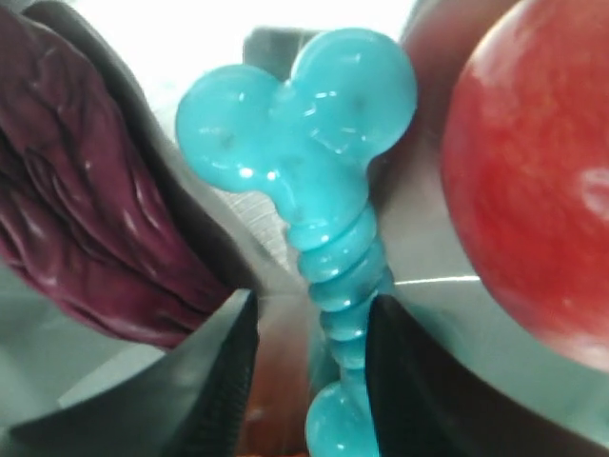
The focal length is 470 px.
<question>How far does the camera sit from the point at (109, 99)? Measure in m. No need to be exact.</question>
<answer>0.13 m.</answer>
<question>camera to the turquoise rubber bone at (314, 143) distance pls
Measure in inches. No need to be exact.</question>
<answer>Looks like 4 in.</answer>
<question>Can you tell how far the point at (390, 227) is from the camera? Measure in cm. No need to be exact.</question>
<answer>It's about 15 cm away.</answer>
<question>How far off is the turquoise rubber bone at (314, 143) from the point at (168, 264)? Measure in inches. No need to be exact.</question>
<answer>The distance is about 2 in.</answer>
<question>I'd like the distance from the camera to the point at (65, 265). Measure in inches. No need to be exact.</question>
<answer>Roughly 5 in from the viewpoint.</answer>
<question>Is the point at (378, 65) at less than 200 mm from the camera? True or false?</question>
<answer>True</answer>
